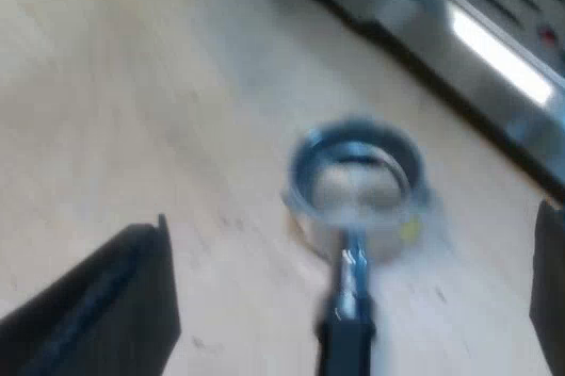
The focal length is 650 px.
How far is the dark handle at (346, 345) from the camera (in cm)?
24.7
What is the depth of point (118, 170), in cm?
31.0
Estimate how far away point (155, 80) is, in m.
0.342
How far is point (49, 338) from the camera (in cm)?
7.1
